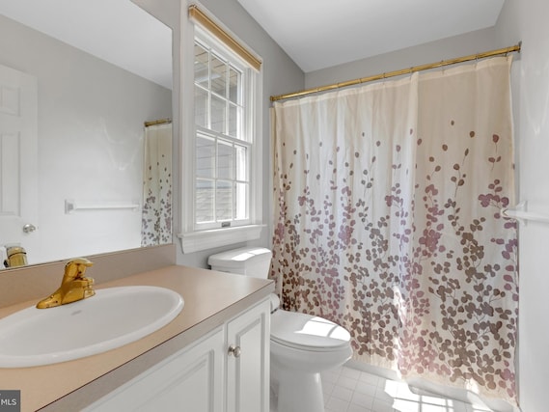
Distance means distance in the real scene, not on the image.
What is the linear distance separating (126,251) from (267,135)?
4.68 feet

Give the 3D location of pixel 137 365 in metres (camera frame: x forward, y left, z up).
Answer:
(0.55, 0.28, -0.32)

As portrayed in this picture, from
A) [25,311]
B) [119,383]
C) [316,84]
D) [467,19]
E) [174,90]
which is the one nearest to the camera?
[119,383]

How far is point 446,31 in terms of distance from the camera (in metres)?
2.19

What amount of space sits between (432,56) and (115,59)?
2.37 metres

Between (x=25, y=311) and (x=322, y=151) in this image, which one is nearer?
(x=25, y=311)

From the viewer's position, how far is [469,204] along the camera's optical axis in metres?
1.66

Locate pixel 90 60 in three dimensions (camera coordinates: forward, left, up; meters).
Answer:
(1.03, 0.70, 0.55)

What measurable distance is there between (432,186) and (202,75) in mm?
1542

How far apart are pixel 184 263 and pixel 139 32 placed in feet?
3.62

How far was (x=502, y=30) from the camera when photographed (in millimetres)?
1929

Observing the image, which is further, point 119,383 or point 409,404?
point 409,404

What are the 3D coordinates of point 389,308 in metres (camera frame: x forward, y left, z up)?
(1.88, -0.75, -0.68)

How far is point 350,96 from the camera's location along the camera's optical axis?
196 centimetres

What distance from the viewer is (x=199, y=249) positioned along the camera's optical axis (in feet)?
4.93

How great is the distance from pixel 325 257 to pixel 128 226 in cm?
136

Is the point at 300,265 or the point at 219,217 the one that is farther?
the point at 300,265

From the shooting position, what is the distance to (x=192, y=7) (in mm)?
1441

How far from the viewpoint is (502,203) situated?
1.60 metres

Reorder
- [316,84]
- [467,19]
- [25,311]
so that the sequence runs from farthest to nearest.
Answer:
[316,84] > [467,19] > [25,311]

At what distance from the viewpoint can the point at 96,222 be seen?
3.45ft

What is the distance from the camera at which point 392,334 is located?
1882 millimetres

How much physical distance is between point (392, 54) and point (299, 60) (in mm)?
790
